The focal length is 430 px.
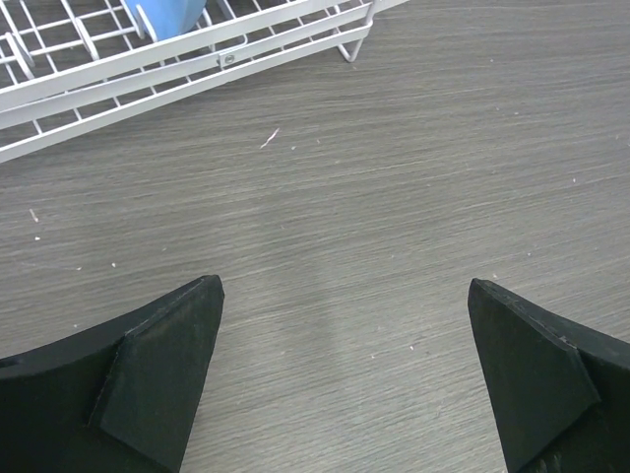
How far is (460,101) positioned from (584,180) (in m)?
0.155

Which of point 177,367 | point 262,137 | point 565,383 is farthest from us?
point 262,137

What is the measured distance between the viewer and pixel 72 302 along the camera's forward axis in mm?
318

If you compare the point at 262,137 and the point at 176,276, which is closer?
the point at 176,276

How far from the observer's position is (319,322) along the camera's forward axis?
0.341 metres

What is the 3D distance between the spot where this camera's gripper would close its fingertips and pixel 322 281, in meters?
0.202

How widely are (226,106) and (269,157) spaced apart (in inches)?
2.27

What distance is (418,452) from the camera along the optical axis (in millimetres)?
328

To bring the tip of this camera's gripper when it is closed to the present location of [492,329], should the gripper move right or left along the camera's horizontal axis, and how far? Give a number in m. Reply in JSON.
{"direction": "right", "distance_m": 0.042}

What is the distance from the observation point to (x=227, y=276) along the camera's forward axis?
339 mm

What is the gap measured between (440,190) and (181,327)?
31.8cm

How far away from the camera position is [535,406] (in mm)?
93

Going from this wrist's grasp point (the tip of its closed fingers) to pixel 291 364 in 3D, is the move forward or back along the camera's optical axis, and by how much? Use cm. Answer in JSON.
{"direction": "forward", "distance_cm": 18.1}

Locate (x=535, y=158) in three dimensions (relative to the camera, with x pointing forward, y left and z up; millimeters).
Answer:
(415, -225, 80)

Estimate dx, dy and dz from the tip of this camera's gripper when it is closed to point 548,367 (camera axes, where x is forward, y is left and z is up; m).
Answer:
(-0.062, -0.040, -0.009)

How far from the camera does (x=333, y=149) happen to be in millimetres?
381

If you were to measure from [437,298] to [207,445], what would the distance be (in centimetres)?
21.3

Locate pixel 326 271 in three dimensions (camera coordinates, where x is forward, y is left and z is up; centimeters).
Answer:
(35.3, -1.0, -2.9)

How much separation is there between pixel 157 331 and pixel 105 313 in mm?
245

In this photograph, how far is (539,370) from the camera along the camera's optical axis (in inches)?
3.58

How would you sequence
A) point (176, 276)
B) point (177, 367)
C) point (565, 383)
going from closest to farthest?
point (565, 383), point (177, 367), point (176, 276)

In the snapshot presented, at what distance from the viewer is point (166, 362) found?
0.359ft

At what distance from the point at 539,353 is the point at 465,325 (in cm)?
28.5

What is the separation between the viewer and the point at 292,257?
351 mm

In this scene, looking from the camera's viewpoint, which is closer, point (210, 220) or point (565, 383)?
point (565, 383)

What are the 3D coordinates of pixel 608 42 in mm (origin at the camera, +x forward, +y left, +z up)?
(473, -349, 231)

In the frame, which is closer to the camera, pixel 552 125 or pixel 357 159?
pixel 357 159
